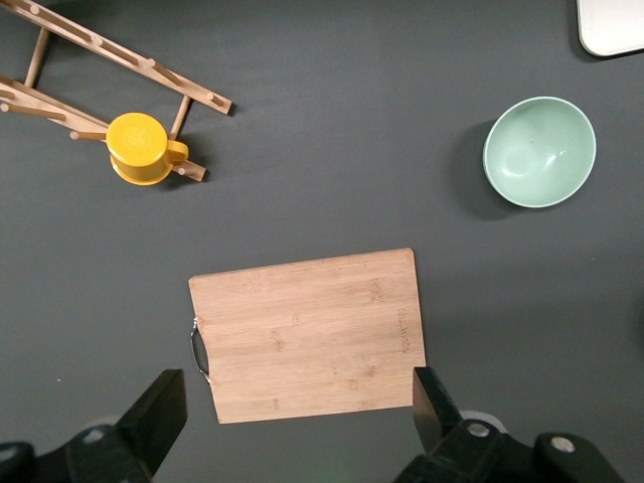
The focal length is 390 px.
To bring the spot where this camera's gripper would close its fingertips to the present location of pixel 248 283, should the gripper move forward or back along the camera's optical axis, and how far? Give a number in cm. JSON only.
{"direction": "forward", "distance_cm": 40.9}

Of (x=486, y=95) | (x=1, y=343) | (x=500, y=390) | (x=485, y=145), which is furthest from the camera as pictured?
(x=1, y=343)

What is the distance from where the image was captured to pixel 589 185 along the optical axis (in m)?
0.532

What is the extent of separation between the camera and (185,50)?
538 millimetres

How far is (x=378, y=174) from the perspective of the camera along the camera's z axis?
54.8 centimetres

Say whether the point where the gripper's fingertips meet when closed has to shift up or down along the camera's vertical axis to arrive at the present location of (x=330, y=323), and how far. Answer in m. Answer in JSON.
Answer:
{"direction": "down", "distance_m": 0.052}

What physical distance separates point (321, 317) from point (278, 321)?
6.5cm

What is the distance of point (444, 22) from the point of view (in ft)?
1.679

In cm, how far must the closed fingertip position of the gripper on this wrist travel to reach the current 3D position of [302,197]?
41.7

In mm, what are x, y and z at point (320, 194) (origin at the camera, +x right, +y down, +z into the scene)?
(-6, -73, 557)

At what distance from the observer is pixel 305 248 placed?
570 millimetres

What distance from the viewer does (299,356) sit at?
1.925ft

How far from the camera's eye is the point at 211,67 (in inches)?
21.22

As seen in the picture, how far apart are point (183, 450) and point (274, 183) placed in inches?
18.14

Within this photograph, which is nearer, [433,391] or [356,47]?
[433,391]

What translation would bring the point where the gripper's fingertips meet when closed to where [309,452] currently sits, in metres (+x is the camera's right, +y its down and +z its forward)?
(-0.015, 0.269, 0.457)

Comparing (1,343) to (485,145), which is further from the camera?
(1,343)

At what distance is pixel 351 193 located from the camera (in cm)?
55.4

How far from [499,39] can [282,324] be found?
49.3 cm

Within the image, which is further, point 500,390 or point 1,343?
point 1,343

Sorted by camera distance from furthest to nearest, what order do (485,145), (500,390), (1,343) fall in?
(1,343)
(500,390)
(485,145)

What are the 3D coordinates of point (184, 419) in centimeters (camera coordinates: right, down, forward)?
(-5.4, 6.6, 14.8)

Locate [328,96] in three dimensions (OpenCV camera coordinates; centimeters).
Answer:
(0.5, -20.6, 53.5)

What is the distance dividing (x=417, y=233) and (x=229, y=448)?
1.492ft

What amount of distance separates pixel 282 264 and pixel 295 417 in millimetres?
245

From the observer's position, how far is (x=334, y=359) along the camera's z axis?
58.4cm

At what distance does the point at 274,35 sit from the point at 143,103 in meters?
0.208
